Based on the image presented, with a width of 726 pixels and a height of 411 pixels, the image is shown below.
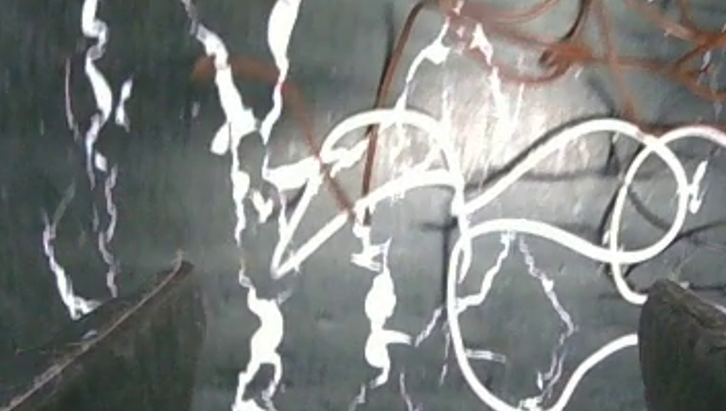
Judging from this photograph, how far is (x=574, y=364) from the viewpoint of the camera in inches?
11.07

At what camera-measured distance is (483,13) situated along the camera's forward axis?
0.238 m

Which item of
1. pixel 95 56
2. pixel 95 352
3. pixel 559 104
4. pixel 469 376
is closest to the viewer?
pixel 95 352

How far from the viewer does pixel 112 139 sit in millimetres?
237

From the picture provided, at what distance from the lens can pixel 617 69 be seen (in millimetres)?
249

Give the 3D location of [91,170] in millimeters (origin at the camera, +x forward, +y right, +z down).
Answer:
(240, -71, -9)

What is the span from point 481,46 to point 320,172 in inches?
2.21

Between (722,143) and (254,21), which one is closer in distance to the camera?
(254,21)

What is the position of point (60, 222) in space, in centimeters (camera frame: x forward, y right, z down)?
(24.3, -8.0, 0.4)

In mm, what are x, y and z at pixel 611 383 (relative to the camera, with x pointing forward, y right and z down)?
(286, 81, 57)

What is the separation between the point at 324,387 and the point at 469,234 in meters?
0.064

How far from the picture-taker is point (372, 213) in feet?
0.834

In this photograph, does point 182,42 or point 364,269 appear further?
point 364,269

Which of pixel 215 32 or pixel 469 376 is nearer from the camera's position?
pixel 215 32

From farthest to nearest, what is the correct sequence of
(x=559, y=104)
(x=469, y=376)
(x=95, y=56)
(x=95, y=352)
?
1. (x=469, y=376)
2. (x=559, y=104)
3. (x=95, y=56)
4. (x=95, y=352)

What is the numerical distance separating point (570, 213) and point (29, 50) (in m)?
0.154

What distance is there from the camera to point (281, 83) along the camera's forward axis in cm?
23.8

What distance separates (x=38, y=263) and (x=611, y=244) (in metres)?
0.164

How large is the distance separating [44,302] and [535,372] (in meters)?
0.147

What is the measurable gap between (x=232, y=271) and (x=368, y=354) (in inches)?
1.91

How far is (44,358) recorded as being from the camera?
0.354ft

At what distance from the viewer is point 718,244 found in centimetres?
27.3

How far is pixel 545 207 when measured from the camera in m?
0.261
